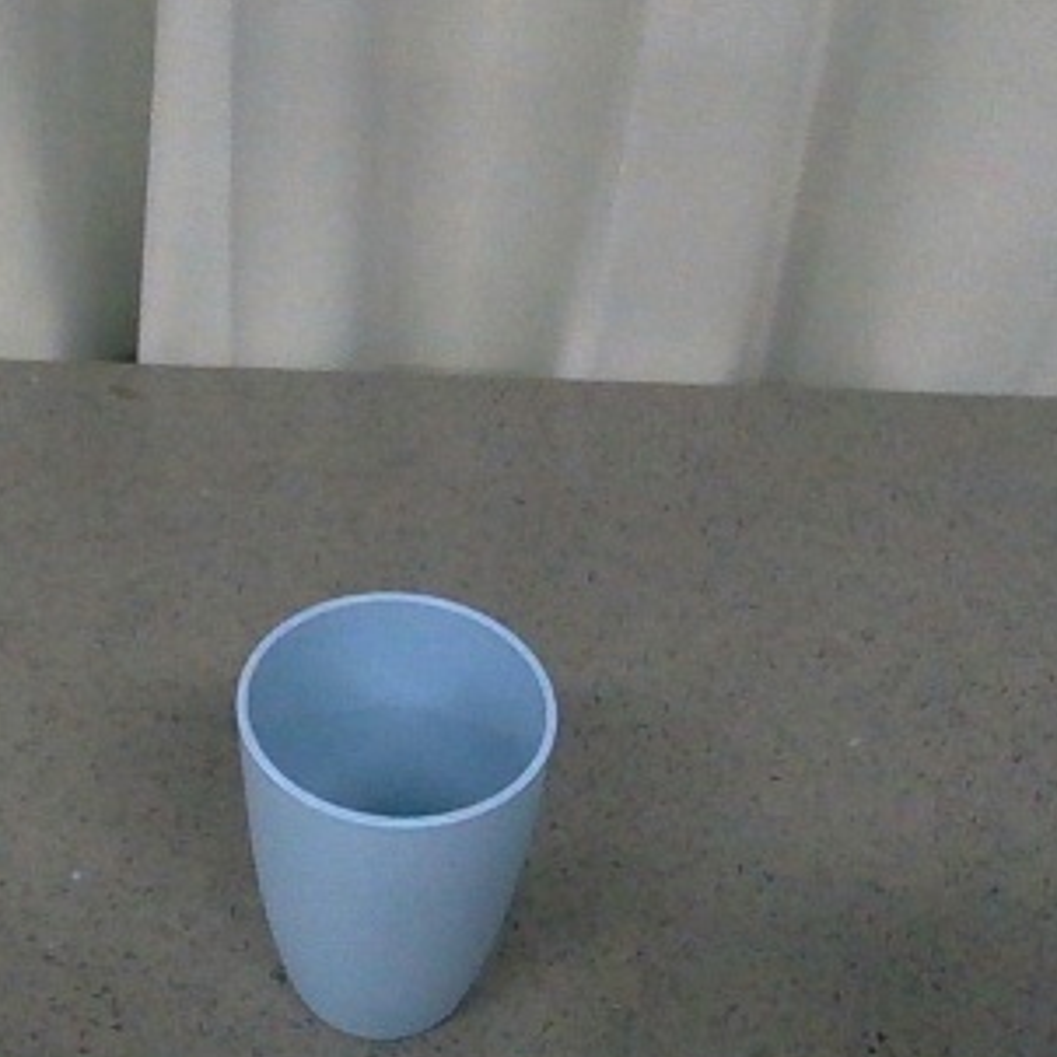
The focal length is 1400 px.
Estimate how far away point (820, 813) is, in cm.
44.3
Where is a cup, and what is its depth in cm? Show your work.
Location: (400, 715)
Endpoints: (382, 592), (432, 1023)
Apparent size = √((432 − 382)² + (1023 − 592)²) = 434 px
Real size ≈ 11.3 cm
Distance from the camera = focal length × real size / apparent size = 1400 × 11.3 / 434 = 36.5 cm
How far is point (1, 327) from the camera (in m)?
0.669
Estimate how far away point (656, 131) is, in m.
0.596
